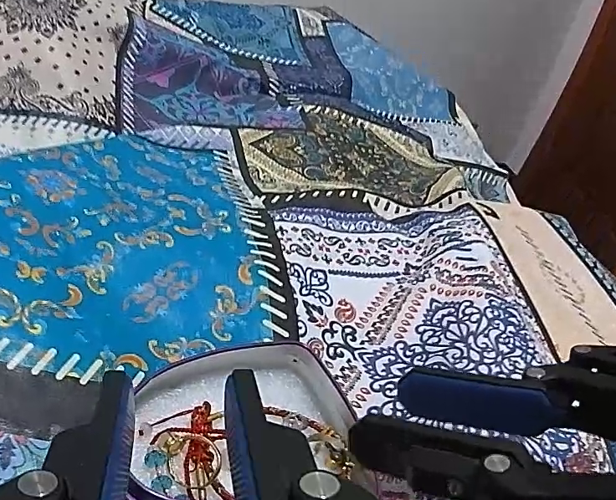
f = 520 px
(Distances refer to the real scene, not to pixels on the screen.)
the spot at [64, 426] distance from the spot at [59, 13]: 45 centimeters.
closer one (the spot at [64, 426], the spot at [323, 418]): The spot at [64, 426].
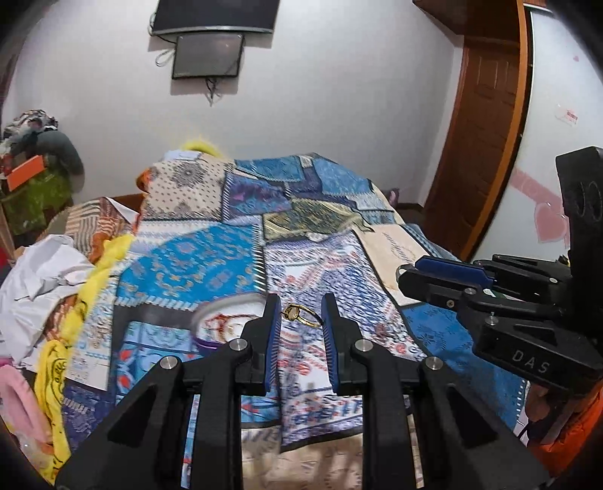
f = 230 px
the spot at [244, 208] distance from the spot at [132, 265]: 39 centimeters.
closer one (the spot at [233, 62], the spot at [177, 309]): The spot at [177, 309].
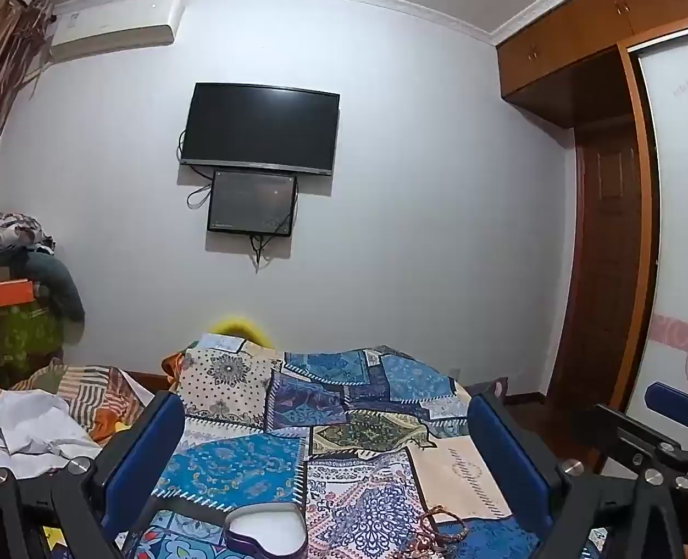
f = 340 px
the spot at [74, 467] distance from the spot at [371, 123]: 182 centimeters.
closer one (the spot at [371, 123], the spot at [74, 467]): The spot at [74, 467].
